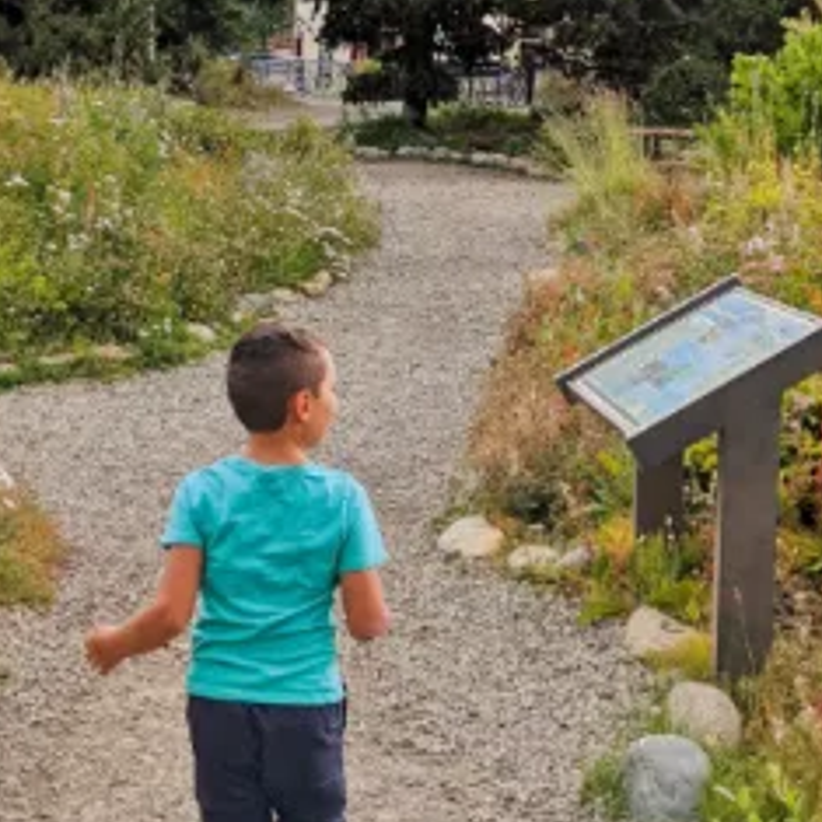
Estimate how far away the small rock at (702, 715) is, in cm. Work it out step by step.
Opposite edges: (663, 716), (741, 716)
Actual size ~ 20.8 cm
Apparent size = 741 - 663 = 78 px
Focal length ~ 1610 px
Depth = focal length * actual size / apparent size = 1610 * 20.8 / 78 = 429.3 cm
